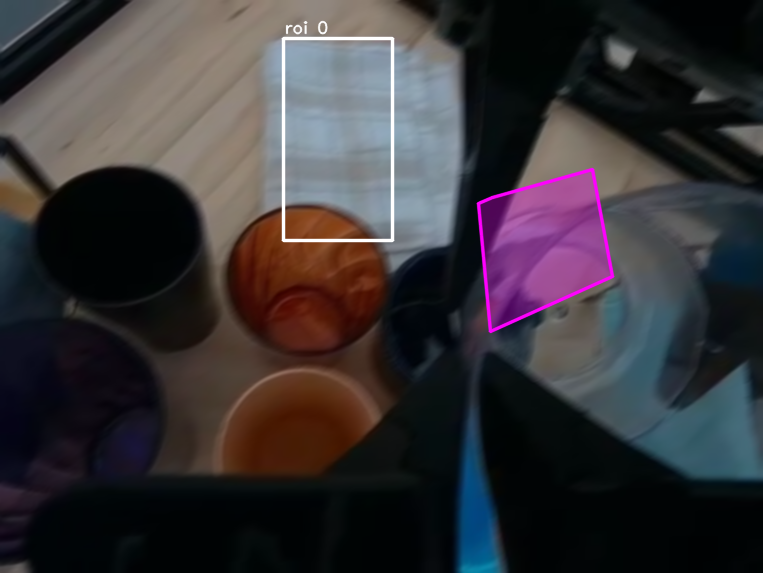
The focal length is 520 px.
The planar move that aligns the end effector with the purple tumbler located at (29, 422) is 0.211 metres left and 0.093 metres down.
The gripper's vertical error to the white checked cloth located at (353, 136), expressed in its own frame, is 0.028 metres up.
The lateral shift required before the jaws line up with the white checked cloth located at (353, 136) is 0.083 metres left.
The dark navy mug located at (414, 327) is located 0.236 metres from the end effector's fingertips.
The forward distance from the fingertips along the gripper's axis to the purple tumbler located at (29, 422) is 0.120 metres.
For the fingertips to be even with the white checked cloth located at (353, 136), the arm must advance 0.407 metres.
